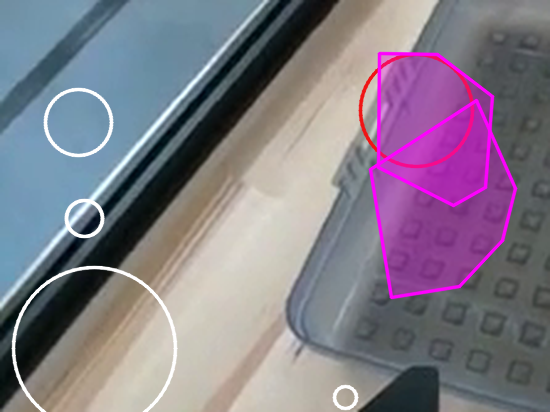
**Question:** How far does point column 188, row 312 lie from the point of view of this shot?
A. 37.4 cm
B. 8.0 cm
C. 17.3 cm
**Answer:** A

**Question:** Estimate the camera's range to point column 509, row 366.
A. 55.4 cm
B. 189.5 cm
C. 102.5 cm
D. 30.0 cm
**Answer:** D

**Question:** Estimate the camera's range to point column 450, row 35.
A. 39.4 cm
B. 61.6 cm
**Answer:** A

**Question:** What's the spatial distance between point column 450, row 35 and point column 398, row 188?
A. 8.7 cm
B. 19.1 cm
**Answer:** A

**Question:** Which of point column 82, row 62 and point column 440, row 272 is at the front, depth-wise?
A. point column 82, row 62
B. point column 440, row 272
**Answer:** B

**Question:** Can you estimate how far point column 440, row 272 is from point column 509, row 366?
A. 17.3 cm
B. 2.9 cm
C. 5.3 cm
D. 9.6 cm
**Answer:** C

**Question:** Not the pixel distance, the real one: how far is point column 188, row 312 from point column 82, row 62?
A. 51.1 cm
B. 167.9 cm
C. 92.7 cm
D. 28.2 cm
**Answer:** B

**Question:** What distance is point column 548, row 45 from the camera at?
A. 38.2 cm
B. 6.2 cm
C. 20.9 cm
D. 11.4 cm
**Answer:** A

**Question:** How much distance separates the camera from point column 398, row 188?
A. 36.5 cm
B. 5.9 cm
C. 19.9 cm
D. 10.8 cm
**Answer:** A

